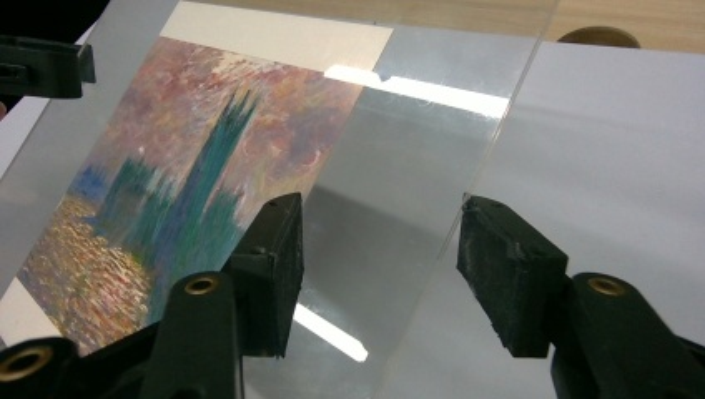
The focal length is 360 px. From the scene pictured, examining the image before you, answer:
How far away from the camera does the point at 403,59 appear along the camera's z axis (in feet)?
0.844

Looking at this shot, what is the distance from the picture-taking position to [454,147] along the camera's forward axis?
212mm

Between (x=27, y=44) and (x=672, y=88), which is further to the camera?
(x=27, y=44)

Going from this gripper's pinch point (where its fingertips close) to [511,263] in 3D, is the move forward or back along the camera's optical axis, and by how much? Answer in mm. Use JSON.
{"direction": "back", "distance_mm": 39}

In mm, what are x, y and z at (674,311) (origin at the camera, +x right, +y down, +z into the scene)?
(130, 46, 145)

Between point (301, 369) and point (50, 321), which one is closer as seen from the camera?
point (301, 369)

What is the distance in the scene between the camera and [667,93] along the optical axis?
182 millimetres

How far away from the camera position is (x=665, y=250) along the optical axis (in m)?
0.155

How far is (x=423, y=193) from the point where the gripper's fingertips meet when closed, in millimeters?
99

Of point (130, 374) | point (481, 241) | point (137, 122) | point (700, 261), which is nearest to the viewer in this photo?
point (130, 374)

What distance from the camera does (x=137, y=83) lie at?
36.7 cm

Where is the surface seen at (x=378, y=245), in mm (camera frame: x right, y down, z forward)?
(15, 26, 201)

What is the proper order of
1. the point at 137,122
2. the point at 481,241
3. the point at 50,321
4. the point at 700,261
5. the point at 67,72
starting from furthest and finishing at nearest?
the point at 137,122, the point at 50,321, the point at 67,72, the point at 700,261, the point at 481,241

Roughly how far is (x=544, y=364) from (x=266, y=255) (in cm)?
14.0

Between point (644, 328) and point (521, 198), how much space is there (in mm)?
138

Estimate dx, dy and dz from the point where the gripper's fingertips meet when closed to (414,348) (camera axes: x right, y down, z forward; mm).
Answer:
(21, 65, 59)

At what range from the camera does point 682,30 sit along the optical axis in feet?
0.713

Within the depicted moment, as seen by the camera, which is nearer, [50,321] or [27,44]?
[27,44]

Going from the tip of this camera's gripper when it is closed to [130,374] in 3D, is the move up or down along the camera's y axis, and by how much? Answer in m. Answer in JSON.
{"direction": "down", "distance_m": 0.024}

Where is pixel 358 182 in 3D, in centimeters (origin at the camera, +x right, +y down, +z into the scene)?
(0.4, -1.0, 22.4)

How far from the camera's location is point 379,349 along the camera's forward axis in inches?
6.96

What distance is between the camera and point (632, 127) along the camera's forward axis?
182 millimetres

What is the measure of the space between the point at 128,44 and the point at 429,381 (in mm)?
464

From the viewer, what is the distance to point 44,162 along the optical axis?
363 millimetres

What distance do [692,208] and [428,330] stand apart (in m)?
0.129

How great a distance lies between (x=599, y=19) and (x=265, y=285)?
0.285 m

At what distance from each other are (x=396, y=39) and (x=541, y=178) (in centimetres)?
15.1
